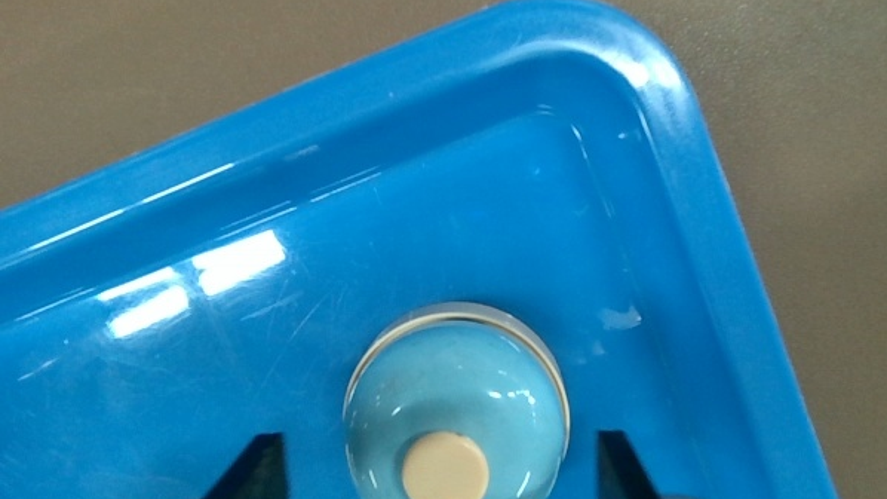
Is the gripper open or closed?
It looks open.
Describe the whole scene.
A shiny blue tray with a rounded corner rests on a brown surface. On the tray is a round, light blue object with a pale rim and a cream-coloured knob. Bright lights reflect off the tray, and dark shapes show at the bottom edge.
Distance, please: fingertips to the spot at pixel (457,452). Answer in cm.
approx. 3 centimeters
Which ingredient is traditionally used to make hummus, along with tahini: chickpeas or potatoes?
Chickpeas.
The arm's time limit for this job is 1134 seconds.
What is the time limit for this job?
1134 seconds.
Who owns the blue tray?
Can't tell from the photo.
